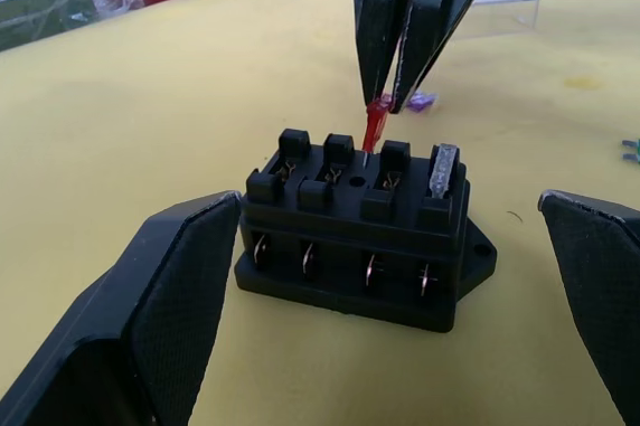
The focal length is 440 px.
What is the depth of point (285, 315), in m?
0.133
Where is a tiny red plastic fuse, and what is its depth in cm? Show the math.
Location: (375, 126)
Edges: (373, 150), (379, 97)
Span in pixels = √((379 − 373)² + (150 − 97)²) = 53 px
Real span ≈ 1.7 cm
Distance = focal length × real span / span in pixels = 440 × 1.7 / 53 = 14.1 cm
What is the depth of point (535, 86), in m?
0.242
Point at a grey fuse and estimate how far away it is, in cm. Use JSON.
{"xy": [441, 171], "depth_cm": 12.3}
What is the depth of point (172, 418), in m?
0.066
